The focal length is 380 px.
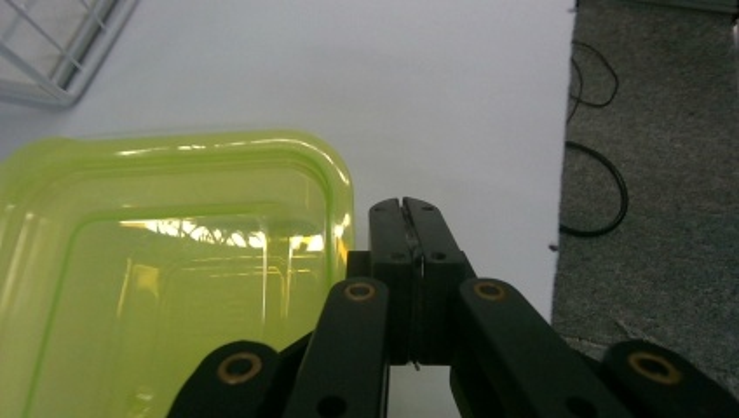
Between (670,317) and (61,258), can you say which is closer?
(61,258)

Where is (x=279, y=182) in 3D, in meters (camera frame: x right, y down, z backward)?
(-0.038, -0.011, -0.163)

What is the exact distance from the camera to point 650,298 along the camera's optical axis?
29.26 inches

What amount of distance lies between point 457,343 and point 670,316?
2.916 feet

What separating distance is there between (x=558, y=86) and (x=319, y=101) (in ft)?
0.38

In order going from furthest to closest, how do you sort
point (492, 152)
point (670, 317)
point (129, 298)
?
point (670, 317) > point (492, 152) > point (129, 298)

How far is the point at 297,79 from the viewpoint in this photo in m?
0.19

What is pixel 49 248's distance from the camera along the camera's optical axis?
0.15 metres

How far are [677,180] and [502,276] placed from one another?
91.8 cm

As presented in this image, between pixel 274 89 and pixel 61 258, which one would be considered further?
pixel 274 89

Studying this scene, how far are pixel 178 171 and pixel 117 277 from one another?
0.161 feet

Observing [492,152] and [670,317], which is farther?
[670,317]

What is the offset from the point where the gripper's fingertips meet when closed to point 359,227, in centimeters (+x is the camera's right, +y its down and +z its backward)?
(-1.2, 0.1, -4.3)

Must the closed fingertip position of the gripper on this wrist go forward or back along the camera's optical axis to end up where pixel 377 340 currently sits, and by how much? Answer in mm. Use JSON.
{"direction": "back", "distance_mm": 54}

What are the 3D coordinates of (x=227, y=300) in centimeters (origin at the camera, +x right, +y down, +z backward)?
(-5.2, 3.4, -14.0)

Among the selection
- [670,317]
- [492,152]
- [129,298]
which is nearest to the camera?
[129,298]

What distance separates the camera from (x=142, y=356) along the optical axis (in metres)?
0.13

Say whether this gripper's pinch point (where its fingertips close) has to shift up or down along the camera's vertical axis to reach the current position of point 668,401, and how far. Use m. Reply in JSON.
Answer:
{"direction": "down", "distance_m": 0.019}

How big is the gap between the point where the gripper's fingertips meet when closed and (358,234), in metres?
0.04

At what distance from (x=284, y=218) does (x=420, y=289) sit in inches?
3.53

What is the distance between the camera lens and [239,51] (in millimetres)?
194

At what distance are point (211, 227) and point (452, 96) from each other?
0.12 meters

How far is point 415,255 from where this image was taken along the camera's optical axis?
0.08m

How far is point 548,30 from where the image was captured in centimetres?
19.2

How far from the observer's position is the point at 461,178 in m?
0.17

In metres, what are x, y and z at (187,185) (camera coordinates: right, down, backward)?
(-0.079, -0.010, -0.164)

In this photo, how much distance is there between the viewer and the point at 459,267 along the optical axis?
0.08 metres
